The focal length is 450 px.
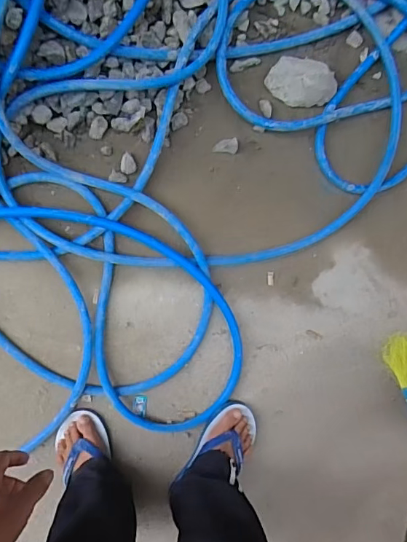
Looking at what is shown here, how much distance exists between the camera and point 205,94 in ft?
2.920

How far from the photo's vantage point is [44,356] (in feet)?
2.901

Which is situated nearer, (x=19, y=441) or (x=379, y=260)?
(x=19, y=441)

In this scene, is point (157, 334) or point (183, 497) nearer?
point (183, 497)

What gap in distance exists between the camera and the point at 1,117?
0.745 metres

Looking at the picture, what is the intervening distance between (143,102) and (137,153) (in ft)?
0.306

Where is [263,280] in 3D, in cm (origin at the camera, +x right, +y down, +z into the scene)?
(12.2, 1.8, 92.1)

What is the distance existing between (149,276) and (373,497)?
667 mm

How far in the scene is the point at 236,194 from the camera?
924mm

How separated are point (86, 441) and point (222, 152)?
0.612m

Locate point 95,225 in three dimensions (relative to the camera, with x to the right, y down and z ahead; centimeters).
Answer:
(-20.0, -8.5, 84.3)

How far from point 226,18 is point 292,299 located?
1.803ft

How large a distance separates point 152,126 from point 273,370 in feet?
1.781

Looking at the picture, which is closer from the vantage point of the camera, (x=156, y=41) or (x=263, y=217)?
(x=156, y=41)

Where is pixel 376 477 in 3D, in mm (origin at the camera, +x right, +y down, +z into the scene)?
(367, 439, 968)

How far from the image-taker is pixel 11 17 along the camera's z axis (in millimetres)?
711

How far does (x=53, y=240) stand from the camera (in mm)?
845

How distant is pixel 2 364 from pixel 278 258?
576 mm

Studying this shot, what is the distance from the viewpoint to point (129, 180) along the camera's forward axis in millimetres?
880

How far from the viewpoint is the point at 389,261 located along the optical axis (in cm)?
95.6

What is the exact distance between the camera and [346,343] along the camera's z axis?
958 mm
